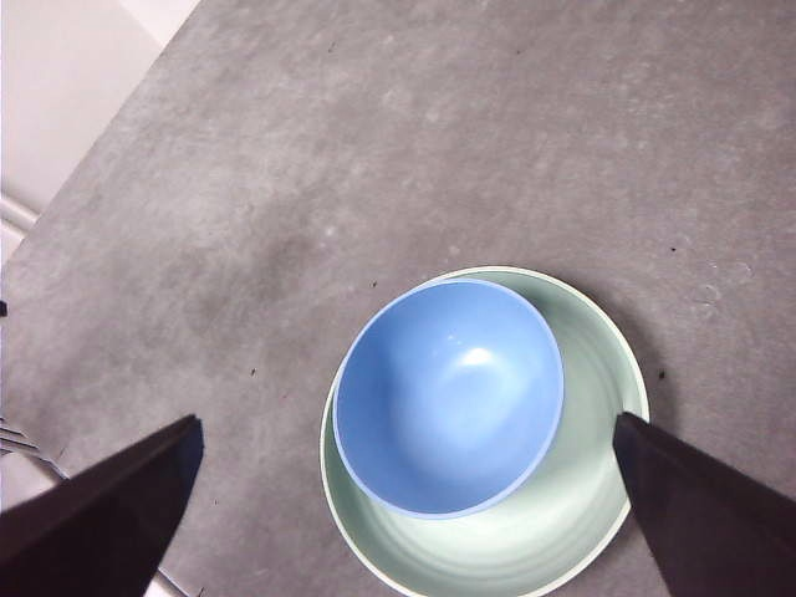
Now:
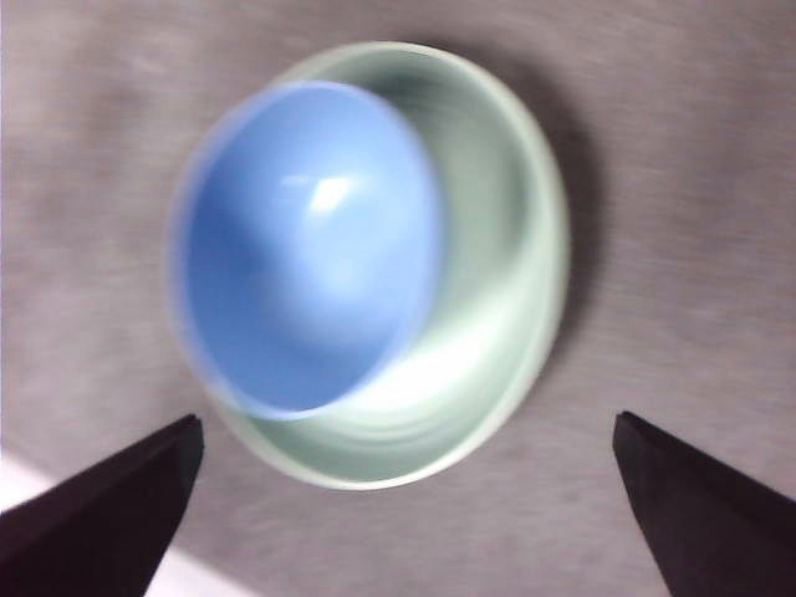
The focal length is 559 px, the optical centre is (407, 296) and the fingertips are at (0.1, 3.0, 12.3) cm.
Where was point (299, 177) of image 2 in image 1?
[444, 342]
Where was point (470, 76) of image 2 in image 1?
[588, 306]
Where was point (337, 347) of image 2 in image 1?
[445, 481]
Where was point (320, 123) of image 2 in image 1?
[476, 308]
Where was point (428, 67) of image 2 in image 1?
[558, 295]
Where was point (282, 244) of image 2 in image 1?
[414, 388]
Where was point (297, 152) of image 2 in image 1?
[452, 323]
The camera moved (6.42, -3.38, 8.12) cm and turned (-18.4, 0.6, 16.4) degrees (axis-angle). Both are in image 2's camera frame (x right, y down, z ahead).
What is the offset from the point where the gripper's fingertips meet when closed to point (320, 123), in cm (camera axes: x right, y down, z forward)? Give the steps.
Same point in image 1: (476, 308)
Lens distortion: small
Corrected for the turn = (476, 308) rotated by (18.4, -0.6, -16.4) degrees = (448, 105)
Parallax in x = 448 - 320 = 128 px
Pixels from centre = 448 - 407 = 41 px
Depth = (focal length * move right - pixels from centre * move ahead) / parallax = (559 * 6.42 - 41 * 8.12) / 128 = (3588.78 - 332.92) / 128 = 3255.86 / 128 = 25.4 cm
Right of the camera = (x - centre x) * depth / focal length = (320 - 407) * 25.4 / 559 = -4.0 cm
Down from the camera = (y - centre y) * depth / focal length = (123 - 296) * 25.4 / 559 = -7.9 cm
Offset = (right, down, depth) - fingertips = (-4.0, -7.9, 25.4) - (0.1, 3.0, 12.3) = (-4.1, -10.9, 13.1) cm
Between the fingers? no
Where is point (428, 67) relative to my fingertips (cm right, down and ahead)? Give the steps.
Same point in image 1: (558, 295)
Lens distortion: small
Corrected for the turn = (558, 295) rotated by (18.4, -0.6, -16.4) degrees = (528, 66)
Parallax in x = 528 - 428 = 100 px
Pixels from centre = 528 - 407 = 121 px
Depth = (focal length * move right - pixels from centre * move ahead) / parallax = (559 * 6.42 - 121 * 8.12) / 100 = (3588.78 - 982.52) / 100 = 2606.26 / 100 = 26.1 cm
Right of the camera = (x - centre x) * depth / focal length = (428 - 407) * 26.1 / 559 = 1.0 cm
Down from the camera = (y - centre y) * depth / focal length = (67 - 296) * 26.1 / 559 = -10.7 cm
Offset = (right, down, depth) - fingertips = (1.0, -10.7, 26.1) - (0.1, 3.0, 12.3) = (0.9, -13.7, 13.8) cm
Between the fingers? no
